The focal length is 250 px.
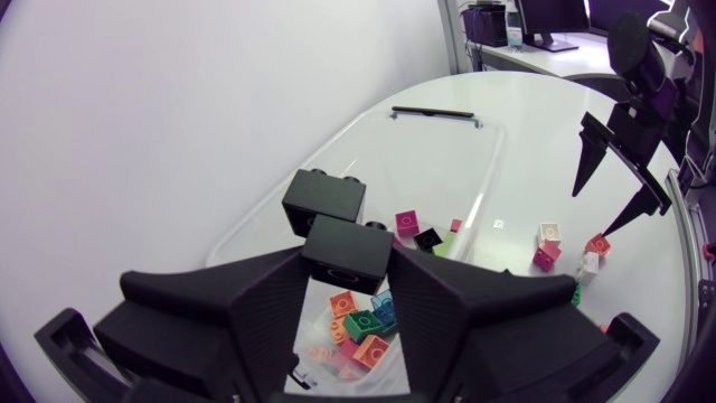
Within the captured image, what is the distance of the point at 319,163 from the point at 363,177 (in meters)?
0.074

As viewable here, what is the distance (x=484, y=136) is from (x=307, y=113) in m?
0.466

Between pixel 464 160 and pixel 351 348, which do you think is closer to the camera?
pixel 351 348

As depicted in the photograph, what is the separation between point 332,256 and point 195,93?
0.453 m

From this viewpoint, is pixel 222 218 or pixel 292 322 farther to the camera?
pixel 222 218

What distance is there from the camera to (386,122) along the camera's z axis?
0.321 metres

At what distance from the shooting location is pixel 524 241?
29.3 centimetres

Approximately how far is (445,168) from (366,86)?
0.555 metres

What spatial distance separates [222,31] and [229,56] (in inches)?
2.25

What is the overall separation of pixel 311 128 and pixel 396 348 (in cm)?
58.6

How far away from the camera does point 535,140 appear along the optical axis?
438 mm

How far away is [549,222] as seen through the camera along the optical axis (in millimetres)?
294

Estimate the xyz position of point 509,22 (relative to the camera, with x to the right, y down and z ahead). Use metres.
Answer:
(0.749, -0.738, 0.821)

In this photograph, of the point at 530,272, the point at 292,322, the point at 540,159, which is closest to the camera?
the point at 292,322

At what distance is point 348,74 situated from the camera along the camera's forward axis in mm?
701

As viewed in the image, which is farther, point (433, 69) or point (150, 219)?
point (433, 69)

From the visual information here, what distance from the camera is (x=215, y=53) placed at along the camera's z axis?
1.316ft

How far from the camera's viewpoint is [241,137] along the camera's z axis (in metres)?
0.492

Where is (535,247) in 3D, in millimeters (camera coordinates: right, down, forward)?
(264, 92, 277)

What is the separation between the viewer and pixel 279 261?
6.9cm

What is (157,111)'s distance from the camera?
13.39 inches

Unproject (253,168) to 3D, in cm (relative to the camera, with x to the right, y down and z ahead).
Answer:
(-20.7, -3.1, 53.0)

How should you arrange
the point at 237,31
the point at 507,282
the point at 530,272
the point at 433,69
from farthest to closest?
the point at 433,69, the point at 237,31, the point at 530,272, the point at 507,282
